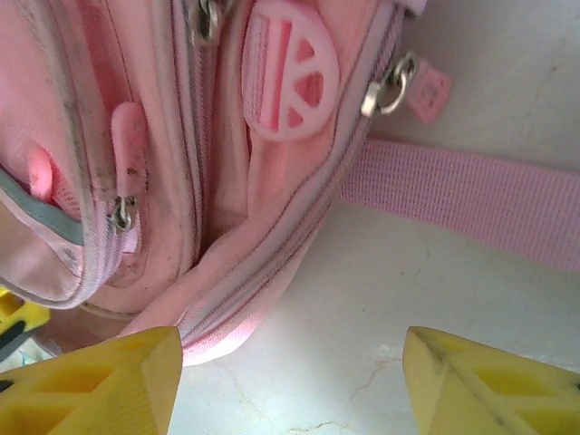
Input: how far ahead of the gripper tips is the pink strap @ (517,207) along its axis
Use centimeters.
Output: I'd say 2.4 cm.
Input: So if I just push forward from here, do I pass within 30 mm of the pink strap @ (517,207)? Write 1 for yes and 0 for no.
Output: 0
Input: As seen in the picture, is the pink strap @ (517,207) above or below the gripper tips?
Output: In the picture, the pink strap @ (517,207) is above the gripper tips.
